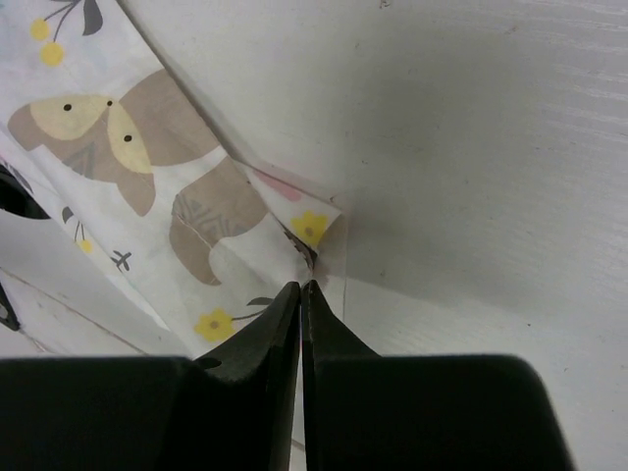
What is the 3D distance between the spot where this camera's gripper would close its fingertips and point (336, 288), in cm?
1.5

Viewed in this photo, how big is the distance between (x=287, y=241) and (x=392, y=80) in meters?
0.064

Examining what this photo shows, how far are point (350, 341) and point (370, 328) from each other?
0.077 meters

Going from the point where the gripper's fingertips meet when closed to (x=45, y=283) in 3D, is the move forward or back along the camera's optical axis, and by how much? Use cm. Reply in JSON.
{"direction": "forward", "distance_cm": 14.9}

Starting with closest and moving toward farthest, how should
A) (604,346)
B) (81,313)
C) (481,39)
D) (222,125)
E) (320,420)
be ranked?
(320,420) < (481,39) < (604,346) < (222,125) < (81,313)

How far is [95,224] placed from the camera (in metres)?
0.147

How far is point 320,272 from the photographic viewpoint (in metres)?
0.147

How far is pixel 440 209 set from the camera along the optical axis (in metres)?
0.121

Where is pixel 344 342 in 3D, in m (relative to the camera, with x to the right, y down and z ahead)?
(0.006, 0.023, 0.086)

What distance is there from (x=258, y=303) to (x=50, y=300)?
0.837 feet

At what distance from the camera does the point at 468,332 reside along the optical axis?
140mm

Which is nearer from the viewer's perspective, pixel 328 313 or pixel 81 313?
pixel 328 313

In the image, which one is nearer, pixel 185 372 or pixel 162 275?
pixel 185 372

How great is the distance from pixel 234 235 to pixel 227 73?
0.183 ft

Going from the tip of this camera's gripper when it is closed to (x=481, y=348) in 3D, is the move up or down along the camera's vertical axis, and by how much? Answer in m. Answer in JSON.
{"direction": "down", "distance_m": 0.021}

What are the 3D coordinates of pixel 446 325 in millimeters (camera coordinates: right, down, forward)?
(48, 32, 143)

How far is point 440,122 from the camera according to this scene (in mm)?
108

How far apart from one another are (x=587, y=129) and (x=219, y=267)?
120 millimetres

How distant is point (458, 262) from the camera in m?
0.127

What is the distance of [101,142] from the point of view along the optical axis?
13.9cm

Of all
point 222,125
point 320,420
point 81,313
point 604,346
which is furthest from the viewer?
point 81,313

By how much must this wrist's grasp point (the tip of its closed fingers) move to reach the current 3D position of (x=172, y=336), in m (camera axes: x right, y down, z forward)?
(-0.086, 0.043, 0.096)

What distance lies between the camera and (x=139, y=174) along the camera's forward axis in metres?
0.140

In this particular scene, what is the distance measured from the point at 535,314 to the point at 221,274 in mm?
109

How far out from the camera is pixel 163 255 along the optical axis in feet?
0.481

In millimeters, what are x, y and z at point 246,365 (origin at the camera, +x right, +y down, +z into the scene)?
(-13, 24, 72)
